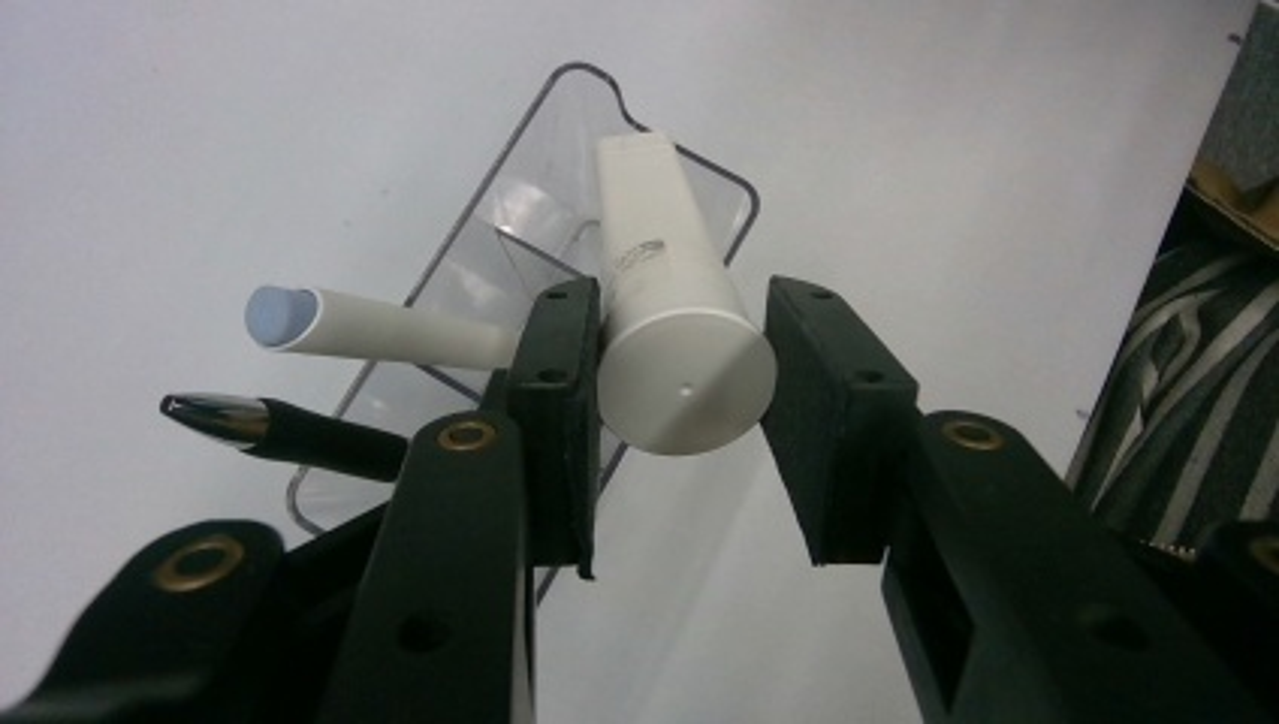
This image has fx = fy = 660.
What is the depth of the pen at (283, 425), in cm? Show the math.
Physical span ≈ 1.1 cm
Opposite edges: (275, 459), (289, 403)
Span in the image = √((289 − 275)² + (459 − 403)²) = 58 px
Depth = focal length × physical span ÷ span in the image = 660 × 1.1 ÷ 58 = 12.5 cm
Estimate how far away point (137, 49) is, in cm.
26.5
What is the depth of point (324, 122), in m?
0.264
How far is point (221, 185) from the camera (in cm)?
25.8
